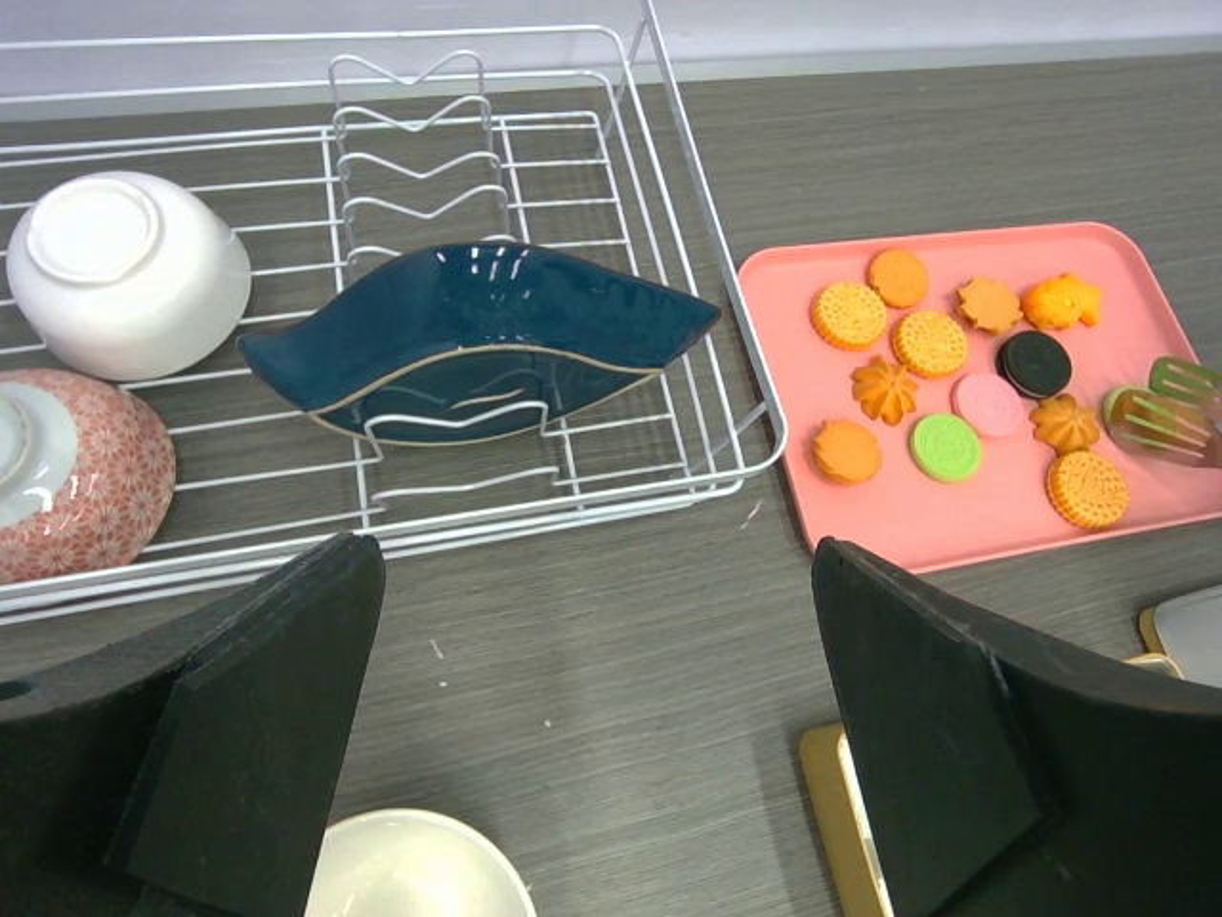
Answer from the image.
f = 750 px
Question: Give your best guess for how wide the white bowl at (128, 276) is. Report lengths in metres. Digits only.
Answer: 0.098

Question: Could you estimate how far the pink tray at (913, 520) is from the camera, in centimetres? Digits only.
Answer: 43.7

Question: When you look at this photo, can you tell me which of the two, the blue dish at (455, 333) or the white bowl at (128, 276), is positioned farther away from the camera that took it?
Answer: white bowl

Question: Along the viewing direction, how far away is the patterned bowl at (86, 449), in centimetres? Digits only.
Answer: 32.7

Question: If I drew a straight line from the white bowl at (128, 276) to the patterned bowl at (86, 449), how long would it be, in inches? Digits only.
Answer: 3.3

